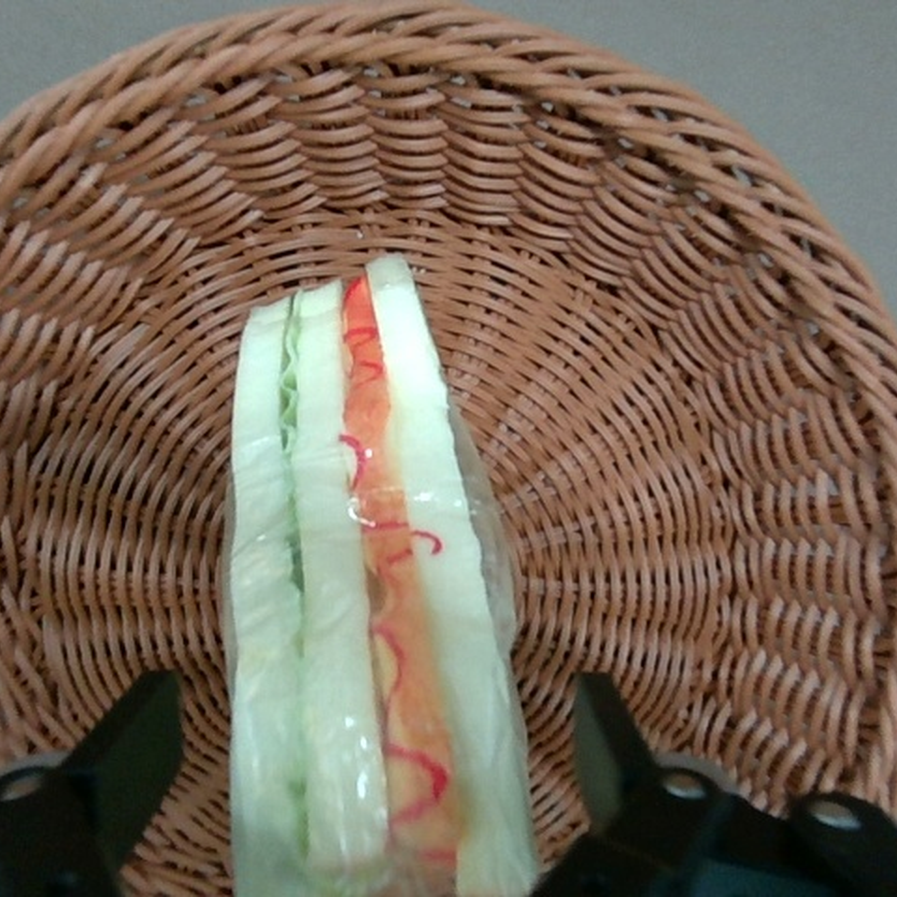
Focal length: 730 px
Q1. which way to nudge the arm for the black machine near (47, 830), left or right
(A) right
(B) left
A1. (B)

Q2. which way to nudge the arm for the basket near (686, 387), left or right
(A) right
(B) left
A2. (A)

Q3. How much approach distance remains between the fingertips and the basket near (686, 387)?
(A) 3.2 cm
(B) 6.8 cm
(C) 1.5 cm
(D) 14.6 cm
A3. (B)

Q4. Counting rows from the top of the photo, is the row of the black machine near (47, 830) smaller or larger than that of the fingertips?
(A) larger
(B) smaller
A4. (A)

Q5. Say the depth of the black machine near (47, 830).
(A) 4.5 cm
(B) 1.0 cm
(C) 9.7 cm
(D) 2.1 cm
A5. (C)

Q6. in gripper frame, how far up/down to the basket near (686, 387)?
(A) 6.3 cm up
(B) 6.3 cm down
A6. (A)

